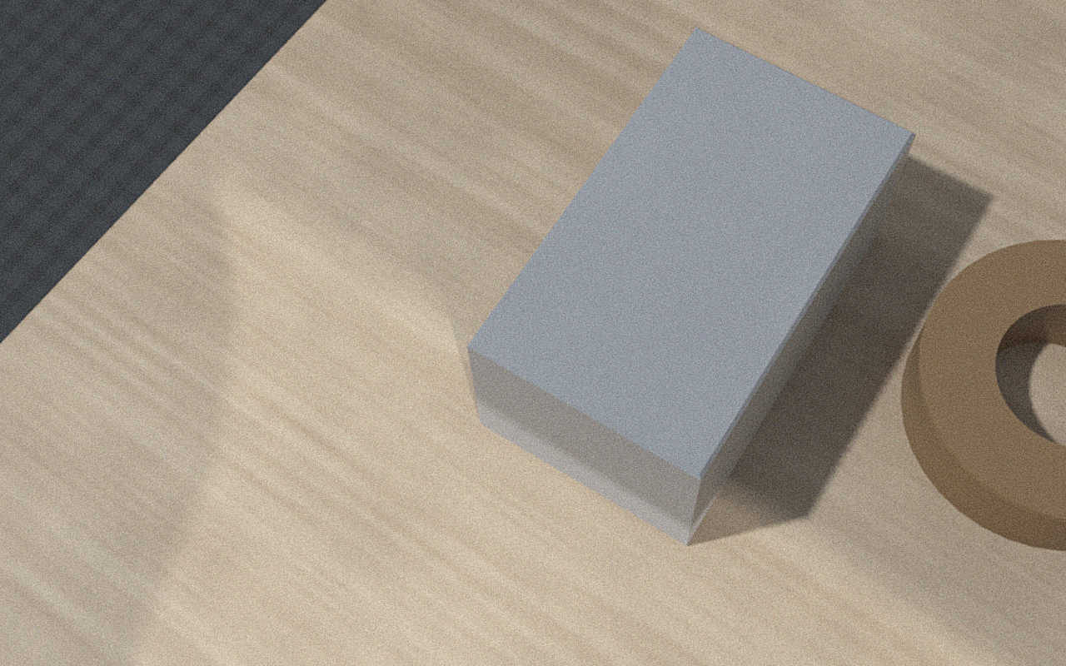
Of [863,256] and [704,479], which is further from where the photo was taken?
[863,256]

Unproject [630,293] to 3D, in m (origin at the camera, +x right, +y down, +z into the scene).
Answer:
(0.019, -0.008, 0.277)

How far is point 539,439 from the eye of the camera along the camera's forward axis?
0.296m

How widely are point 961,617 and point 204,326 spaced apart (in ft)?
0.571

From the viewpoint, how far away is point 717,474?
0.926 feet

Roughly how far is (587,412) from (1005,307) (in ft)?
0.313

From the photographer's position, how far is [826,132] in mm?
292

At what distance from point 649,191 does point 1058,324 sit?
9.5 centimetres

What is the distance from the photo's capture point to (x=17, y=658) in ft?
0.961

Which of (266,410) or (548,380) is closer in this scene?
(548,380)

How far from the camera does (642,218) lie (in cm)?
28.4

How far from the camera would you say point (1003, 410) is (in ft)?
0.948

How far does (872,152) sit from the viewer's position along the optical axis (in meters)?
0.289

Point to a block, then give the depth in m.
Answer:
(686, 281), 0.278 m

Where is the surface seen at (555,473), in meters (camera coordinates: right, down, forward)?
(0.005, 0.030, 0.306)

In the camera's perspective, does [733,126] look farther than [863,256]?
No

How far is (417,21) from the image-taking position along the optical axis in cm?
35.8

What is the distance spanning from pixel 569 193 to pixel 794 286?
76 mm
